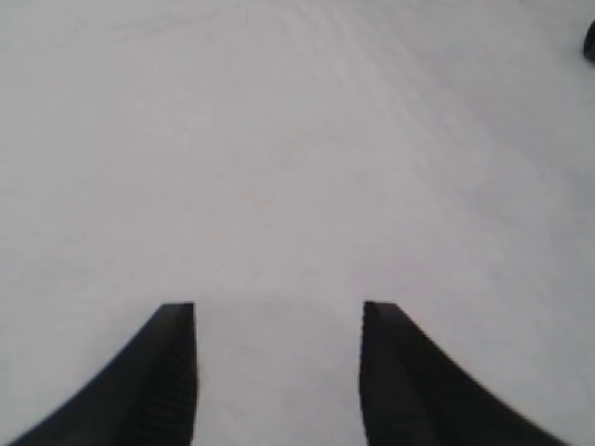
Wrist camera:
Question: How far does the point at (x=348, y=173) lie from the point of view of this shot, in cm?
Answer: 24.1

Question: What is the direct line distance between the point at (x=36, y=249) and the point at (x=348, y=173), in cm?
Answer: 11.8

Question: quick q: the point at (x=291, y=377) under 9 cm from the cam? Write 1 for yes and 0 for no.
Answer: 0

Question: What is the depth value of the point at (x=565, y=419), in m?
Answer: 0.193

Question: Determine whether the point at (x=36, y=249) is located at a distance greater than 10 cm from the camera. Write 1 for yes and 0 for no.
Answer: 1

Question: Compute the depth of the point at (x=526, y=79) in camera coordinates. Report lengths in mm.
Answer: 274

